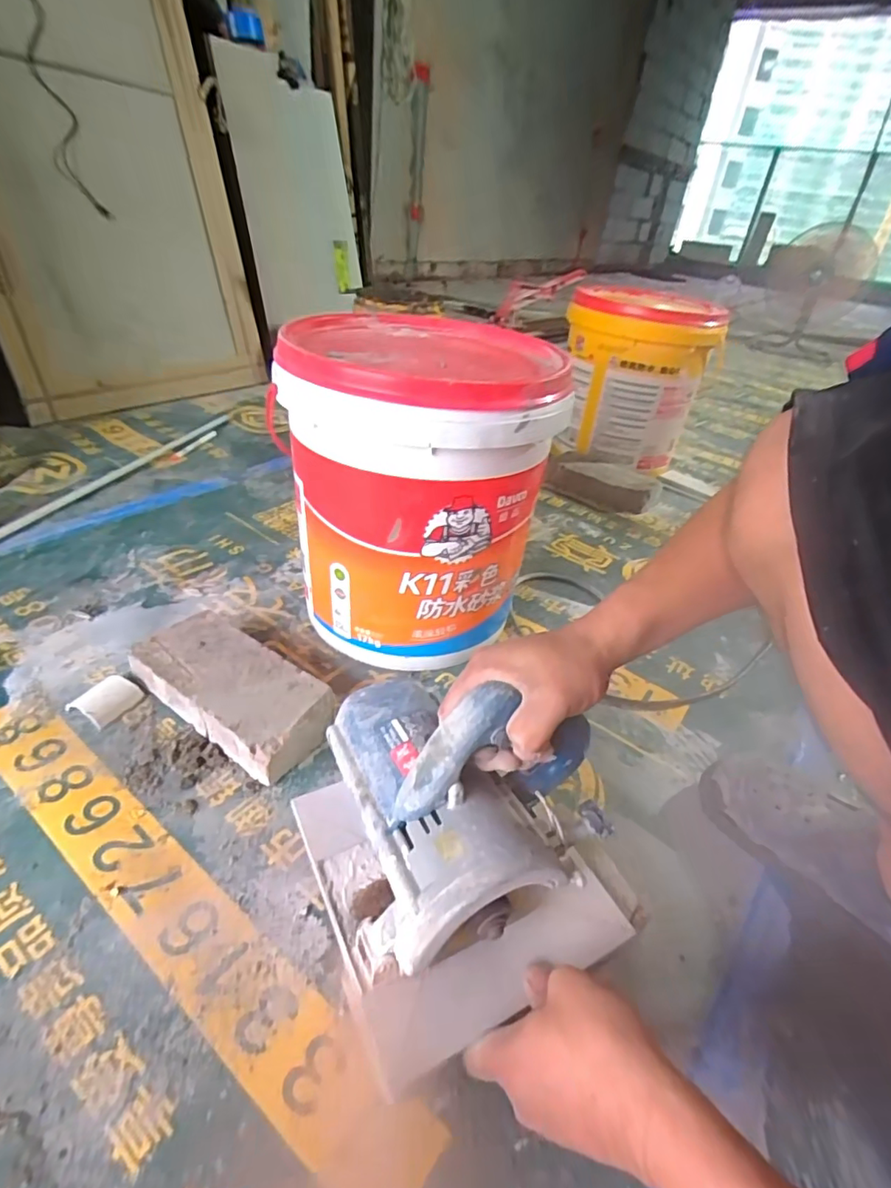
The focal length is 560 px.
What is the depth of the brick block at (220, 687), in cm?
59.7
